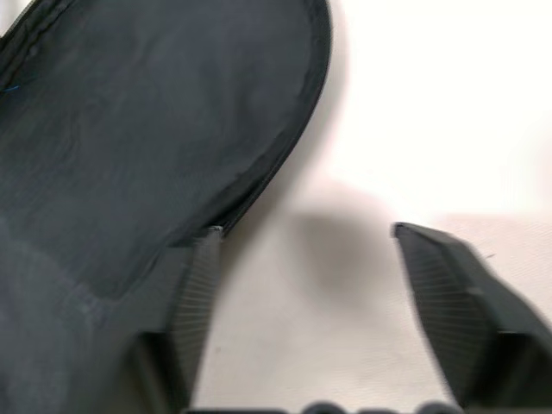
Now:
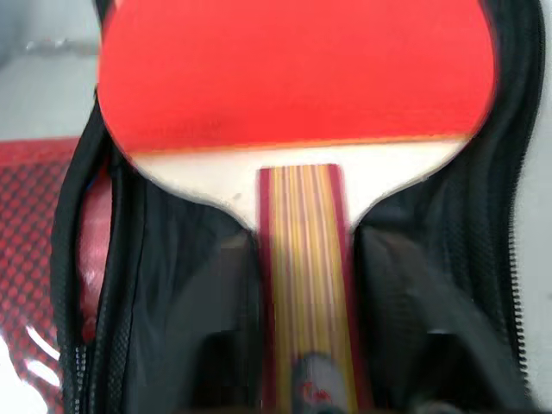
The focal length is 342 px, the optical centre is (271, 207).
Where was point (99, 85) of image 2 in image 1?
out of view
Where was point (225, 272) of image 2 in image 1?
on the gripper
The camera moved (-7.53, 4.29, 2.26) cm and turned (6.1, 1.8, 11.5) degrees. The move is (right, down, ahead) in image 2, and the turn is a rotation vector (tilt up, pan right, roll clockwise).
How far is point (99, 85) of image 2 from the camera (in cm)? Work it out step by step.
Same point in image 1: out of view, so can't triangulate
Depth ≈ 11.2 cm
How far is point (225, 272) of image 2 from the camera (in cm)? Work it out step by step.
Same point in image 1: it moves with the camera, so can't triangulate
Depth ≈ 7.2 cm
